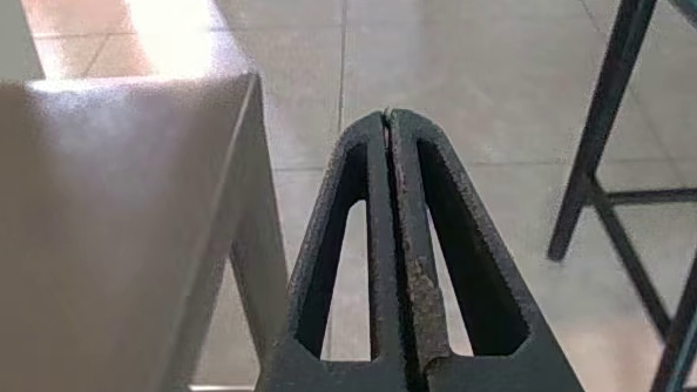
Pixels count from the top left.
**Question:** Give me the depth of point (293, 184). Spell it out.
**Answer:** One hundred forty centimetres.

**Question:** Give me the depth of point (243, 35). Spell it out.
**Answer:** One hundred eighty-seven centimetres.

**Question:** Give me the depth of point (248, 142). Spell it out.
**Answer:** Fifty-four centimetres.

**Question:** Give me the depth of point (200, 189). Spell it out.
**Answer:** Forty-five centimetres.

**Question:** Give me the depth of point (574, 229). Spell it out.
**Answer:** One hundred seventeen centimetres.

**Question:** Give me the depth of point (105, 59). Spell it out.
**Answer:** One hundred eighty-two centimetres.

